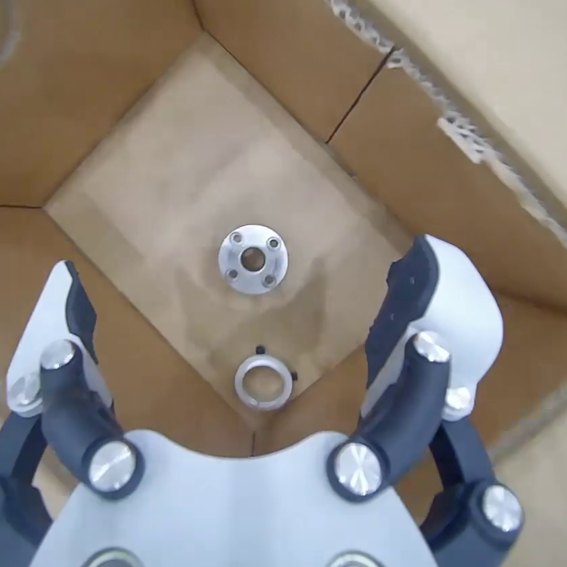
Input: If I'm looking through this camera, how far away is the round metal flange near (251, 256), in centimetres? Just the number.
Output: 27.0
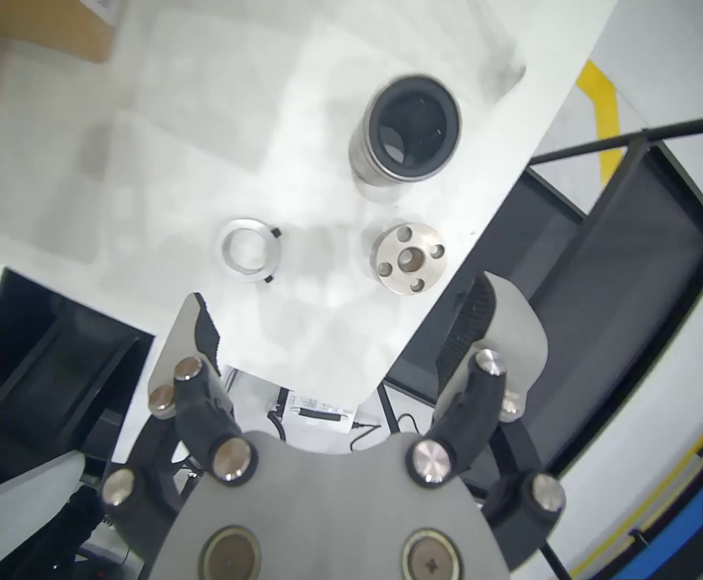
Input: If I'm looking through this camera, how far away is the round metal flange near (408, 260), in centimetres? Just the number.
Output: 20.9
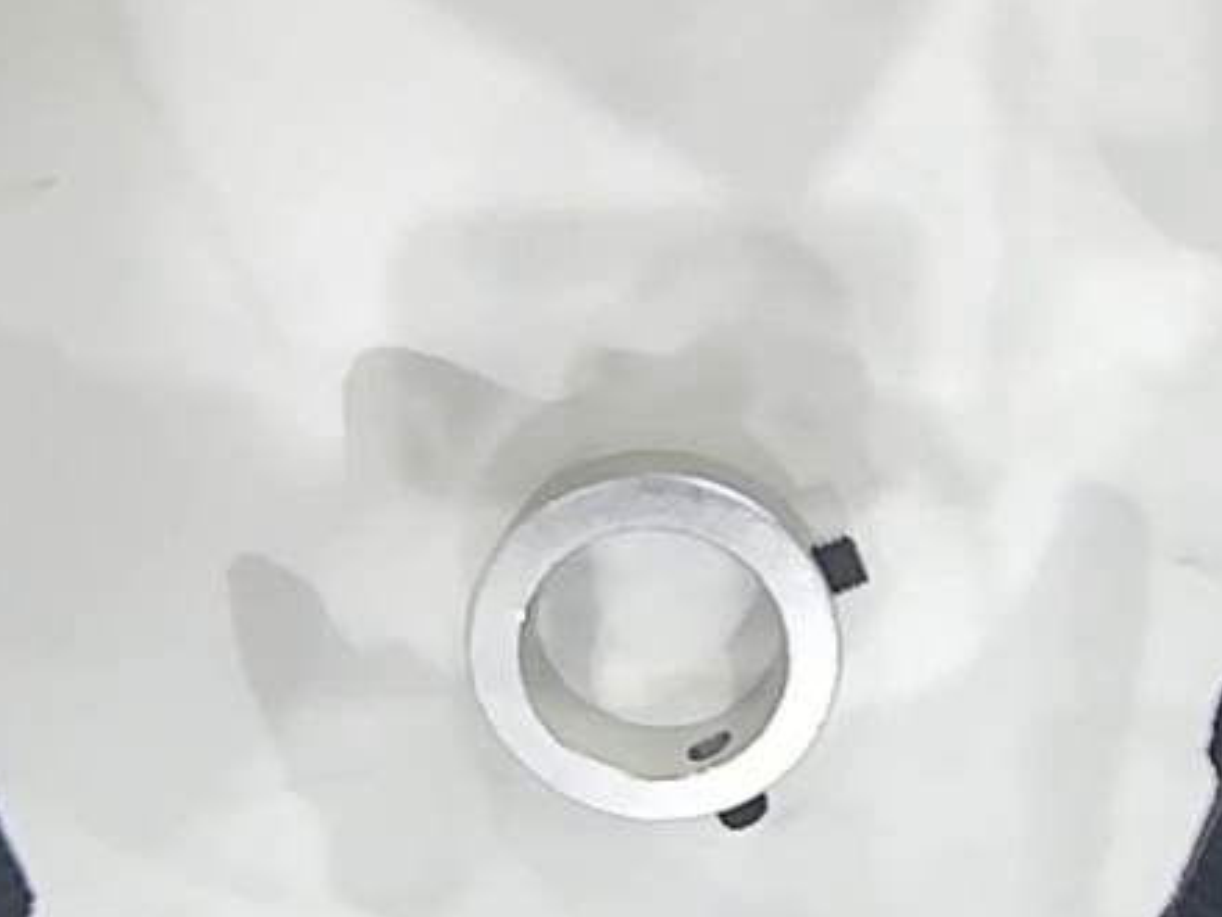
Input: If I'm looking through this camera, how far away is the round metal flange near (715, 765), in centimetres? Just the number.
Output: 18.5
